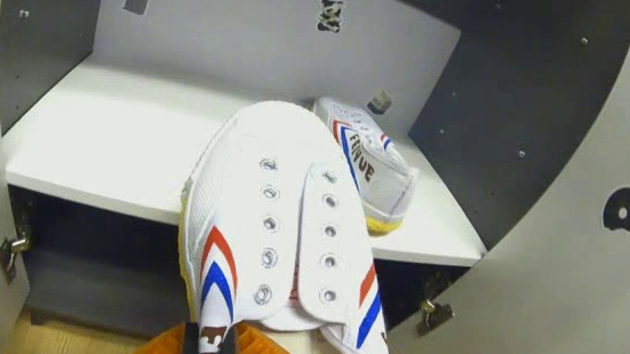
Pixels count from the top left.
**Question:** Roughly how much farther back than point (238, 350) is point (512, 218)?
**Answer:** 26.4cm

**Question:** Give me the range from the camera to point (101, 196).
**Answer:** 21.6cm

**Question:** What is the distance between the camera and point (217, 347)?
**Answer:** 10.9cm

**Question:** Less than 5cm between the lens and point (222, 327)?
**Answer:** No

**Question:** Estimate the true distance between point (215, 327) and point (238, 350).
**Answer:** 1.3cm

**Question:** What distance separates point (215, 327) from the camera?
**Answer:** 11.6cm

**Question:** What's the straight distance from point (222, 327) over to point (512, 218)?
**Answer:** 36.5cm

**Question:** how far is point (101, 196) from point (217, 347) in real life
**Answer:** 16.4cm

